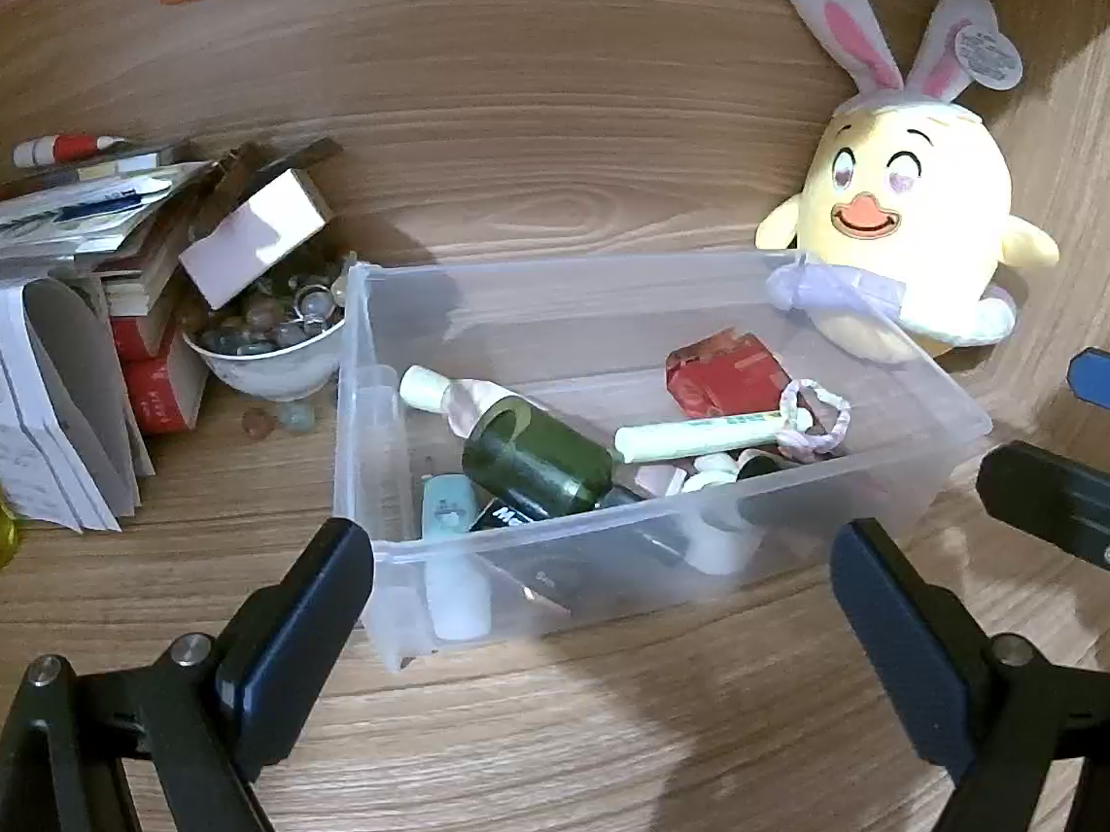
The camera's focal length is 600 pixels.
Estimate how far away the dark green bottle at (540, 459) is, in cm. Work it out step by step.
True size ~ 3.7 cm
Opposite edges: (513, 505), (563, 423)
Apparent size = sqrt((563 - 513)**2 + (505 - 423)**2) = 96 px
Distance from the camera = focal length * true size / apparent size = 600 * 3.7 / 96 = 23.1 cm
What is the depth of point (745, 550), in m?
0.211
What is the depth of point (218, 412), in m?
0.281
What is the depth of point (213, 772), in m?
0.040
